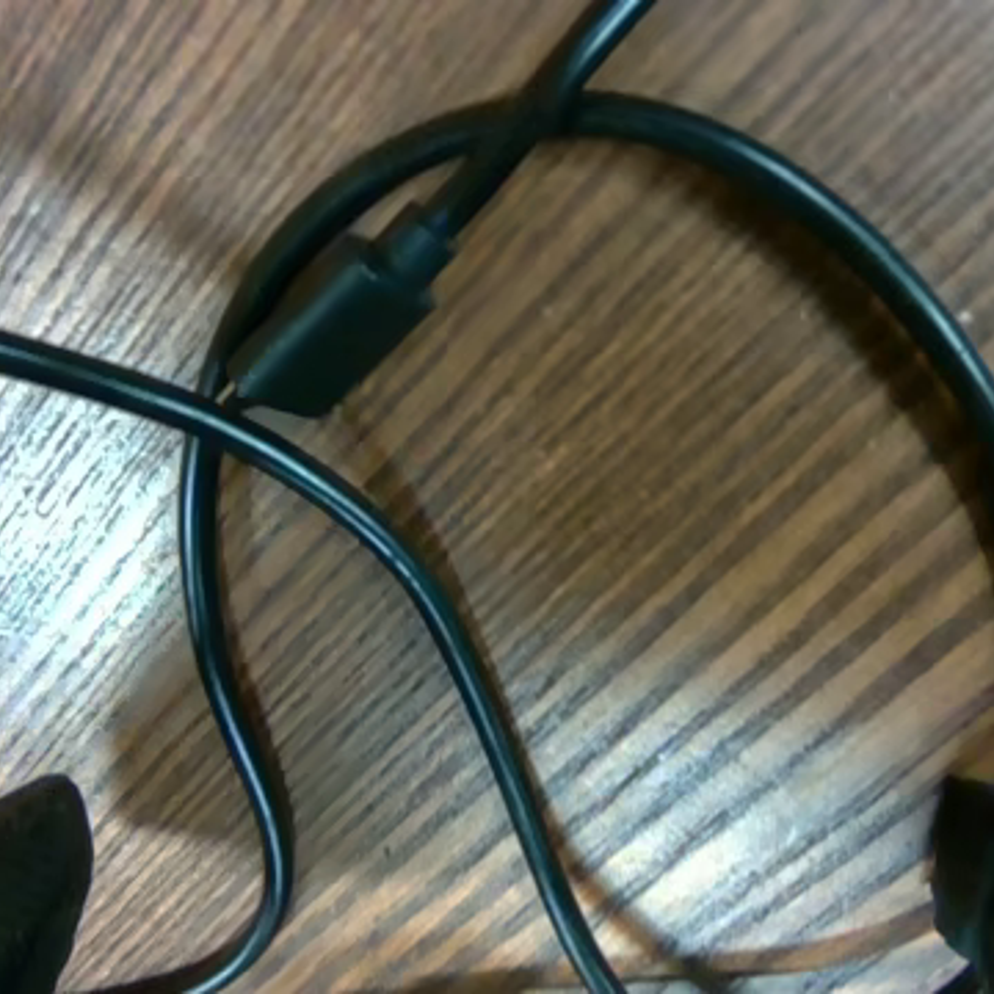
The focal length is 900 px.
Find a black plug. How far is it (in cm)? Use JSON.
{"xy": [354, 307], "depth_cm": 7.5}
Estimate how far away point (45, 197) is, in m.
0.081
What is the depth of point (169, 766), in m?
0.101
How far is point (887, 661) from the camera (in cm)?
9.0
